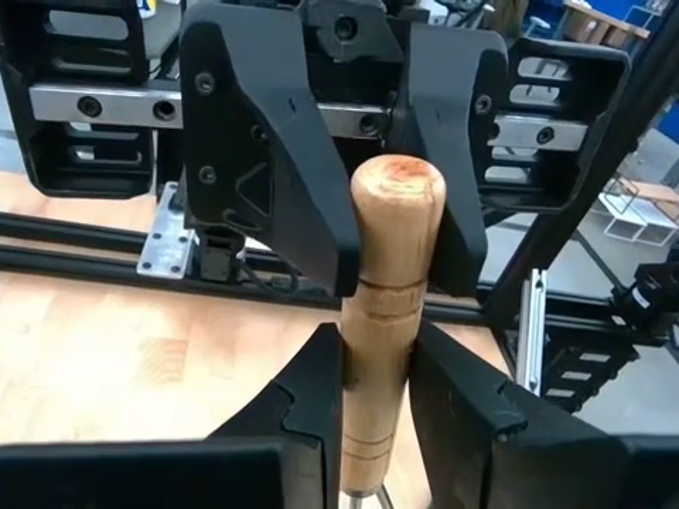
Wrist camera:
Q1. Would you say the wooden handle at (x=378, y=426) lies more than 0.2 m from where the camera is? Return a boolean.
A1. false

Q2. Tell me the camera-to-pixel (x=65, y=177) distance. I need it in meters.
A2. around 0.141 m

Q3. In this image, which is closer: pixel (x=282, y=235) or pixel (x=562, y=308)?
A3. pixel (x=282, y=235)

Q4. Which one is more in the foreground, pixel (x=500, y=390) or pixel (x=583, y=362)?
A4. pixel (x=500, y=390)

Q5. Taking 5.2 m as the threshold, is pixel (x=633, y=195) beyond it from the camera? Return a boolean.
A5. false

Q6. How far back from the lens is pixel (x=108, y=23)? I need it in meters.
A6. around 0.126 m

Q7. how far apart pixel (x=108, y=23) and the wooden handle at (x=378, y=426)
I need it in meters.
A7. around 0.129 m

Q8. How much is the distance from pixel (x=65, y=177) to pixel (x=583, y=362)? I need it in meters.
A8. around 0.702 m

